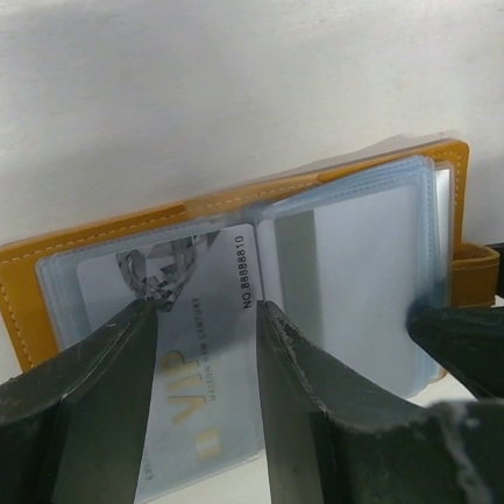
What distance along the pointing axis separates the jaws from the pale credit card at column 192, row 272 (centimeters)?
0.8cm.
